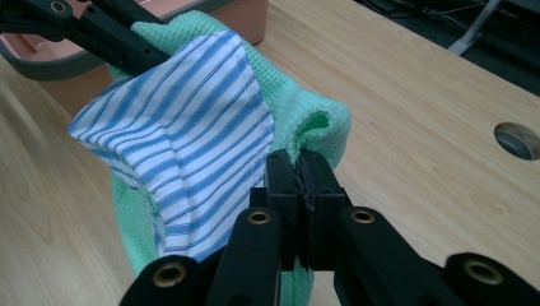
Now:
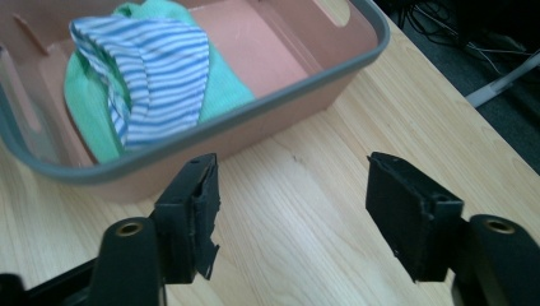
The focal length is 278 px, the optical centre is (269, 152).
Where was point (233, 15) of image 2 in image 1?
[174, 0]
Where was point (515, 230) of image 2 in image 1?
on the gripper
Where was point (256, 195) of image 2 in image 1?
hidden
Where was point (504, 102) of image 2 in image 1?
[479, 52]
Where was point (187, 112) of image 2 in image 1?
hidden
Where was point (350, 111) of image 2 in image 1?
[279, 41]
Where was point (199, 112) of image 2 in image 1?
hidden
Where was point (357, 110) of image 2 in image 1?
[285, 39]
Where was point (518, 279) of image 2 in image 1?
on the gripper
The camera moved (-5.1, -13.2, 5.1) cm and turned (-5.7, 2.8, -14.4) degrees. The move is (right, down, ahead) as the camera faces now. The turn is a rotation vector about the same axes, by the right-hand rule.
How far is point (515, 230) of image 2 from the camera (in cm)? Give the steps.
Match in image 1: it moves with the camera, so can't triangulate
Estimated depth ≈ 6.2 cm
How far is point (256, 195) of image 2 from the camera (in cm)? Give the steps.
Match in image 1: hidden, so can't triangulate
Estimated depth ≈ 23.9 cm
